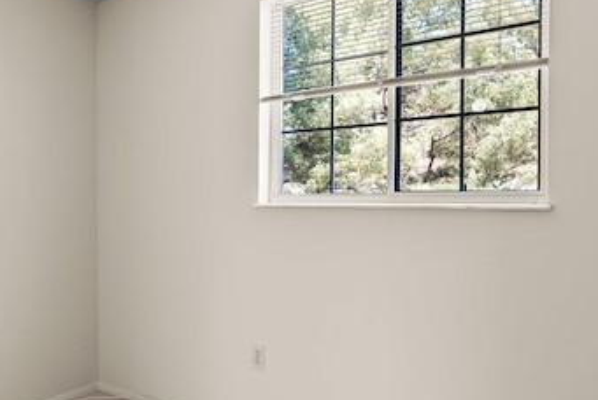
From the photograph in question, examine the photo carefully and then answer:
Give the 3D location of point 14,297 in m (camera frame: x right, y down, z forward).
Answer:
(-1.47, 0.50, 2.87)

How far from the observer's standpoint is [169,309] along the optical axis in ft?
9.68

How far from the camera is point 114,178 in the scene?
319 cm

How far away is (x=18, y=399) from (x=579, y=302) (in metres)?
2.65

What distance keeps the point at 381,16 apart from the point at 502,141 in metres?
0.72

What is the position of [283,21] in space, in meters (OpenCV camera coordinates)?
(-0.08, -0.82, 2.66)

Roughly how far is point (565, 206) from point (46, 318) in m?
2.57

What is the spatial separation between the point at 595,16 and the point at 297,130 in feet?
4.09

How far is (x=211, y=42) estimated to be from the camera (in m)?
2.77

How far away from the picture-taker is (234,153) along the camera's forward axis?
2698mm

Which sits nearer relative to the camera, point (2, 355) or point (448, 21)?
point (448, 21)

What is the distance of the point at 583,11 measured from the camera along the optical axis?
188 centimetres

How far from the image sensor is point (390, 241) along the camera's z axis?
2244 mm

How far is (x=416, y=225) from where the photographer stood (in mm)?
2183

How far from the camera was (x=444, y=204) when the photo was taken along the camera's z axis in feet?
6.99

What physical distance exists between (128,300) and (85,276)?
32cm

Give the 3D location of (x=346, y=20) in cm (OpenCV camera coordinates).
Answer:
(20, -77, 247)

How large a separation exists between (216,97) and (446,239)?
130 cm

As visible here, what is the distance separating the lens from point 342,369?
93.3 inches

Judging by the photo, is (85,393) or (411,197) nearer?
(411,197)

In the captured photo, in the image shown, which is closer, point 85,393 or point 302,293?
point 302,293
